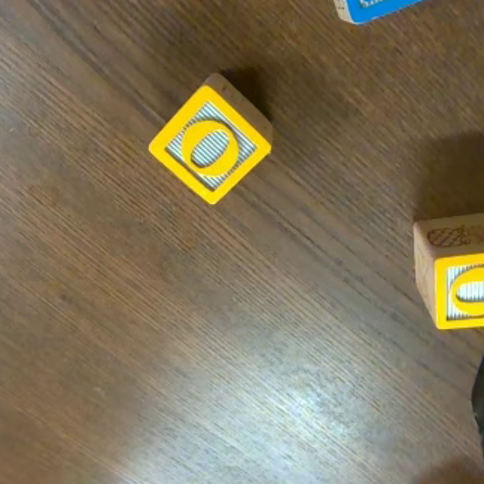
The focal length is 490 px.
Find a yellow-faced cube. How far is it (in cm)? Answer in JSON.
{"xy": [210, 143], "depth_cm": 15.9}
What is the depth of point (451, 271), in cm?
16.5
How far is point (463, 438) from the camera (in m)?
0.232
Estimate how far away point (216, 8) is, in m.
0.170
